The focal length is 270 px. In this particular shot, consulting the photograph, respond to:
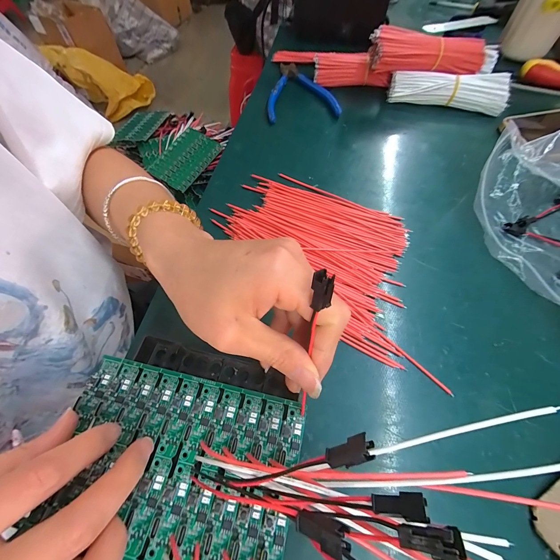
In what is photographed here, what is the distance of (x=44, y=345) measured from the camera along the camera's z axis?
0.633 feet

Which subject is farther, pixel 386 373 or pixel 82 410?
pixel 386 373

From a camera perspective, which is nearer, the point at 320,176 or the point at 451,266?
the point at 451,266

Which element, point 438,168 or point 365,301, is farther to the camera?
point 438,168

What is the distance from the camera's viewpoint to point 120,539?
123 mm

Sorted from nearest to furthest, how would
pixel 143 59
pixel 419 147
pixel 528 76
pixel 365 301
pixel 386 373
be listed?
pixel 386 373, pixel 365 301, pixel 419 147, pixel 528 76, pixel 143 59

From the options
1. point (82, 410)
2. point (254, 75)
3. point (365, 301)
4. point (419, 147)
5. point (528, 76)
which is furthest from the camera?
point (254, 75)

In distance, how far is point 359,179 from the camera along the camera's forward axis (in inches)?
12.25

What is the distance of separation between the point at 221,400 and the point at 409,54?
0.435m

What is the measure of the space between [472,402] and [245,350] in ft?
0.569

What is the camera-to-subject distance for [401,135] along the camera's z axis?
1.193ft

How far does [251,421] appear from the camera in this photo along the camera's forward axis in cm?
16.8

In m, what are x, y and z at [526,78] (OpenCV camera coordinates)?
(0.353, -0.289, 0.393)

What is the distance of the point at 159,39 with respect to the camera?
1896 mm

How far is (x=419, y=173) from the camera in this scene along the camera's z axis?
0.308 meters

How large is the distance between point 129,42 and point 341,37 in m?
2.292

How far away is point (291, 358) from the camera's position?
0.469 feet

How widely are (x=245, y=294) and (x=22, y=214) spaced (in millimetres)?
175

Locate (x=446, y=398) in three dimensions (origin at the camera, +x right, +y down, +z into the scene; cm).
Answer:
(12.0, 8.6, 19.7)

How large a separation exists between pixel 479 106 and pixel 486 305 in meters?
0.297

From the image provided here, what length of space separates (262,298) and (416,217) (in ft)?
0.736

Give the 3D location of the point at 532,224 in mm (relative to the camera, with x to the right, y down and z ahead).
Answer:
(253, -56, 275)

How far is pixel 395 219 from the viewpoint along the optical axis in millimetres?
276
